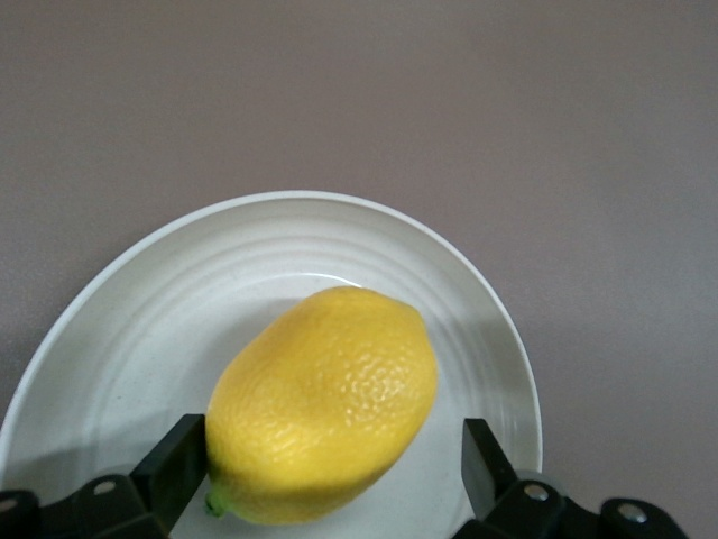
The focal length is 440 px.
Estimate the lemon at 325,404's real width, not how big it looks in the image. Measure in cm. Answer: 5.6
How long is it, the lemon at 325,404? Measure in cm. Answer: 9.1
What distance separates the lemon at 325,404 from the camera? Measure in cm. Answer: 12.0
